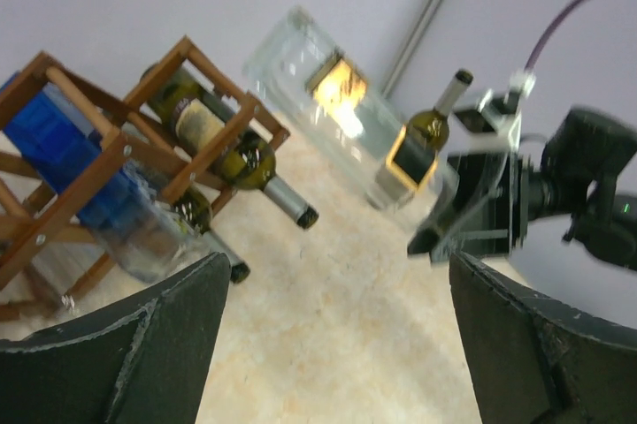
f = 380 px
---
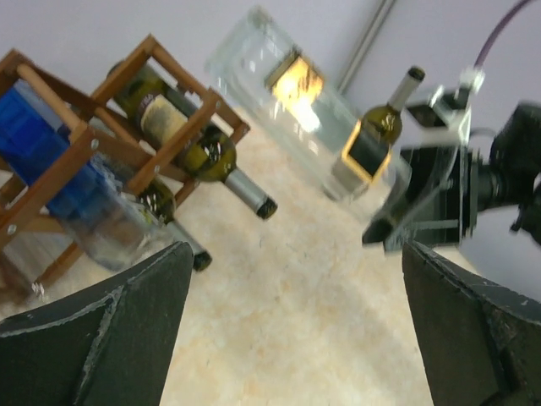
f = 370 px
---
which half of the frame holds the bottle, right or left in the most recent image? left
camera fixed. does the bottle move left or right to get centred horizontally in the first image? right
